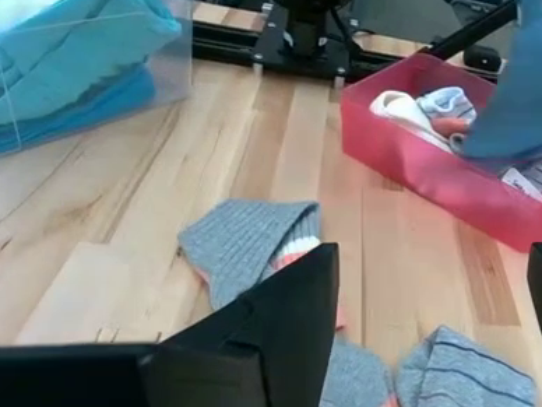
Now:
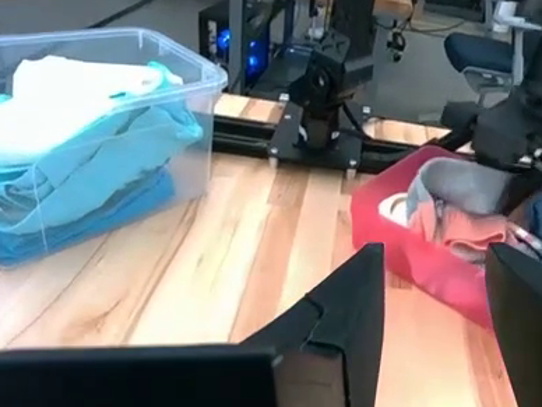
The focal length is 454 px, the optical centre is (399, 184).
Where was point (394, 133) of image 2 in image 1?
[383, 47]
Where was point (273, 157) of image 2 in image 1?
[257, 63]
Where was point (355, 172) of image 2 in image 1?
[344, 81]
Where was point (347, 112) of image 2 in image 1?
[334, 16]
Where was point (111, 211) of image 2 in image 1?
[87, 107]
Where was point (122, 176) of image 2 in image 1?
[97, 69]
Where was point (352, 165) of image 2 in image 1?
[341, 73]
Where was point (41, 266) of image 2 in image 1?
[16, 160]
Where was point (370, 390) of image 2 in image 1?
on the gripper
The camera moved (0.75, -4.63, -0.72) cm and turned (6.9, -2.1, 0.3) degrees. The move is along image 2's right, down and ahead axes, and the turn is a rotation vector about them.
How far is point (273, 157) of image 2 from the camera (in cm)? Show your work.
In image 1: (257, 63)
Lens distortion: small
With the camera's turn undone = (257, 63) rotated by (-6.9, 2.1, -0.3) degrees = (278, 122)
Parallax in y = 122 - 157 = -35 px
Pixels from centre = 122 - 184 = -62 px
Depth = (focal length * move down - pixels from centre * move ahead) / parallax = (454 * (-4.63) - (-62) * (-0.72)) / (-35) = (-2102.02 - 44.64) / (-35) = -2146.66 / (-35) = 61.3 cm
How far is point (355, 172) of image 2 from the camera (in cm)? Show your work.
In image 1: (344, 81)
Lens distortion: small
With the camera's turn undone = (344, 81) rotated by (-6.9, 2.1, -0.3) degrees = (361, 138)
Parallax in y = 138 - 172 = -34 px
Pixels from centre = 138 - 184 = -46 px
Depth = (focal length * move down - pixels from centre * move ahead) / parallax = (454 * (-4.63) - (-46) * (-0.72)) / (-34) = (-2102.02 - 33.12) / (-34) = -2135.14 / (-34) = 62.8 cm
